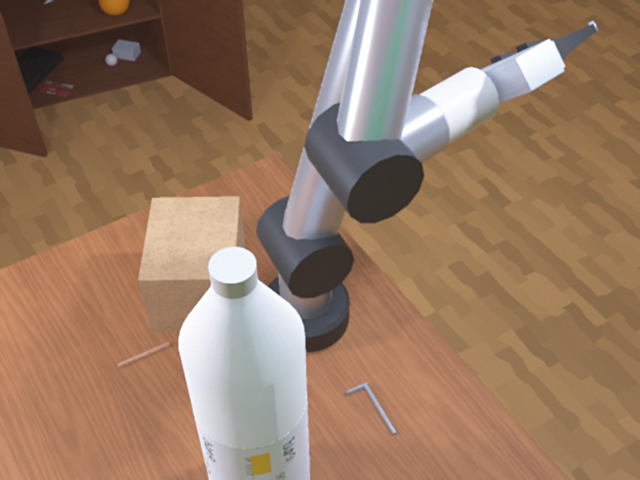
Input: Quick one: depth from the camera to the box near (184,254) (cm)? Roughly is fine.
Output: 83
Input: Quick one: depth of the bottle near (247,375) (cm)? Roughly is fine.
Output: 55
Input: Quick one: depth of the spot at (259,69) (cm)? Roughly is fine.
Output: 251
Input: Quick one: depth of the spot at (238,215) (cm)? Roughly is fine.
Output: 87
